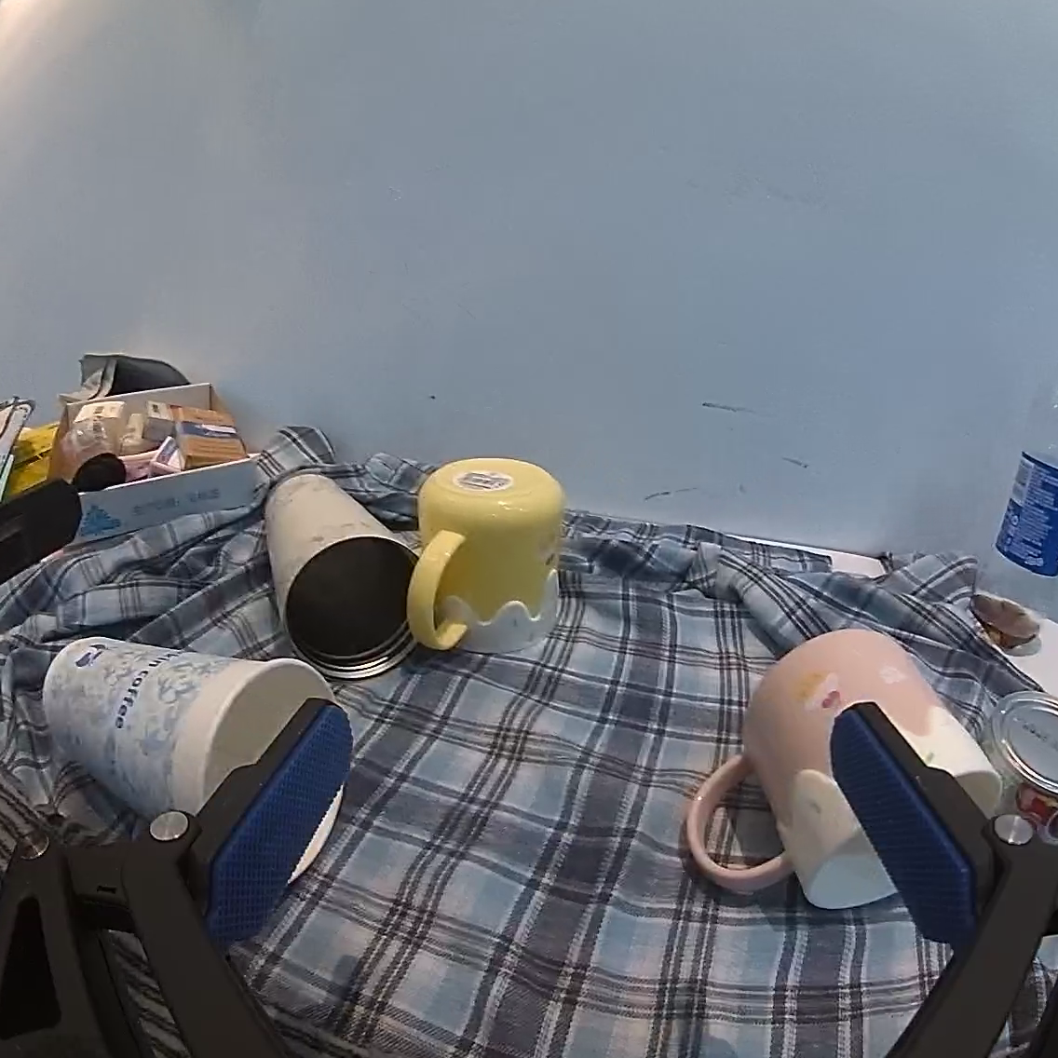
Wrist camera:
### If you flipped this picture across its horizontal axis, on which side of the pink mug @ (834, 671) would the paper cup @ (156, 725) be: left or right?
left

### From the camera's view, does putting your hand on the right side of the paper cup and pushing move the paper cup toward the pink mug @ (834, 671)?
no

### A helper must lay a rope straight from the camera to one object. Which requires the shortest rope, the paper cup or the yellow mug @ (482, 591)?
the paper cup

